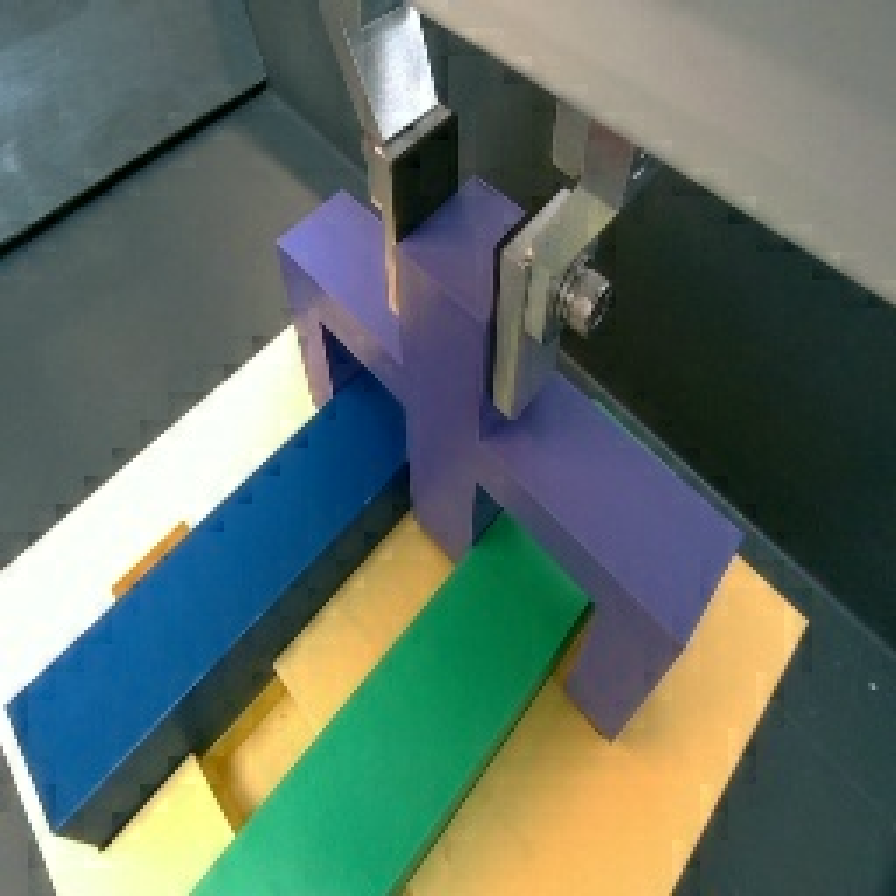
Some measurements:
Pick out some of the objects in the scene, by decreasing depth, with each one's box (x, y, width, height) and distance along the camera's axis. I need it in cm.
yellow wooden board: [224, 518, 581, 378], 17.7 cm
blue block: [7, 371, 403, 476], 16.9 cm
green block: [196, 514, 392, 382], 15.5 cm

